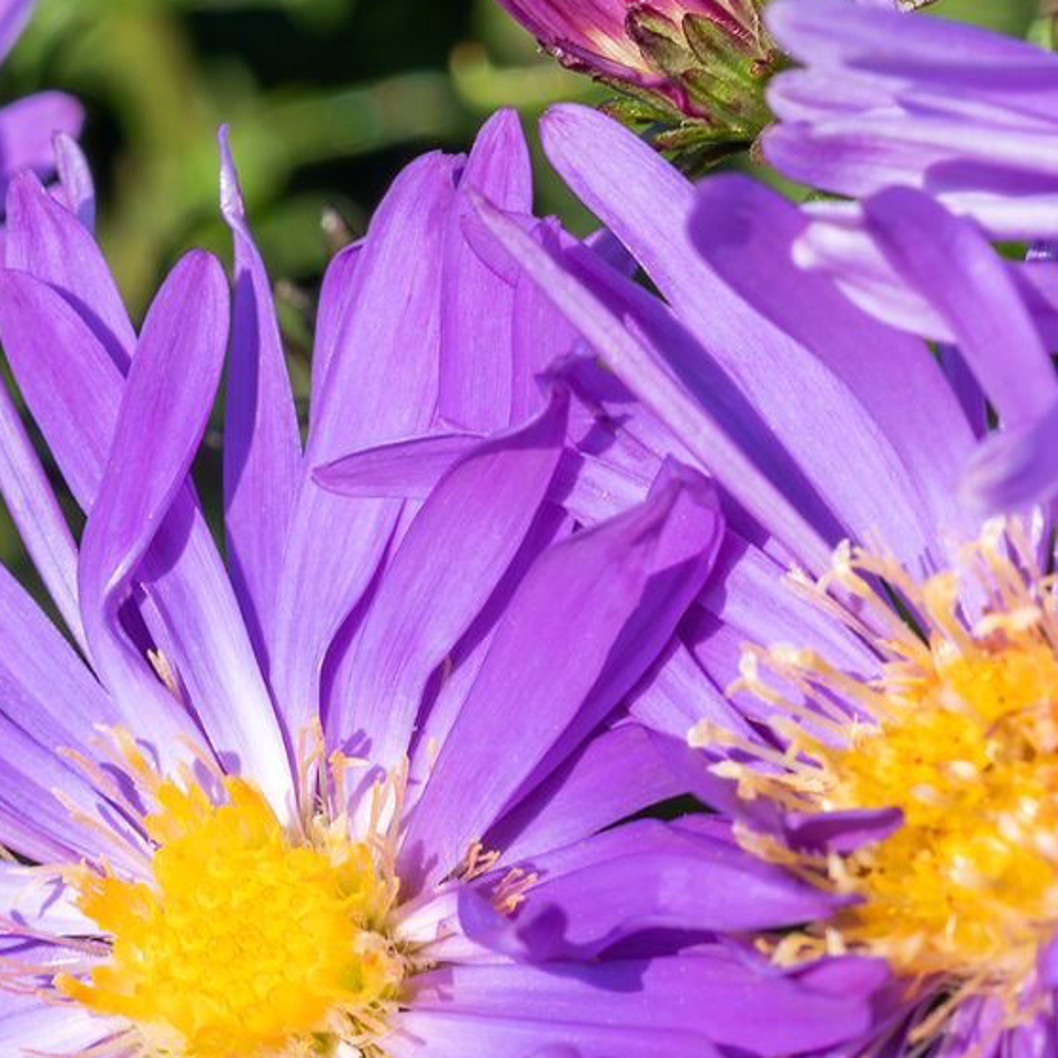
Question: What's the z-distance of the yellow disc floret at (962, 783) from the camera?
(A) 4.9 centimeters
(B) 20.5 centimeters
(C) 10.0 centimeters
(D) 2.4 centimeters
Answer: (C)

